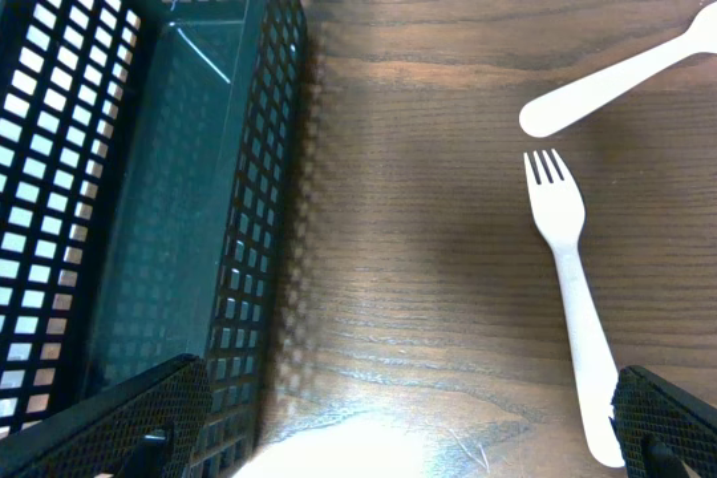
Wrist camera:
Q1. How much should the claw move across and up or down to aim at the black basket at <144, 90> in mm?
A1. 166 left, then 44 up

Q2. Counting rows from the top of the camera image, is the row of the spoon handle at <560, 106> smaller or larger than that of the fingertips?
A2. smaller

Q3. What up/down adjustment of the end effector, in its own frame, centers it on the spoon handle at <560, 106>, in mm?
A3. 38 up

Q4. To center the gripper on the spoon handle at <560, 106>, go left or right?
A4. right

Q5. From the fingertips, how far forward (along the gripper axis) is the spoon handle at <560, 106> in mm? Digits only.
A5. 178

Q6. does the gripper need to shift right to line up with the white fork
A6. yes

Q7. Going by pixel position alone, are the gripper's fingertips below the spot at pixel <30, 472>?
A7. no

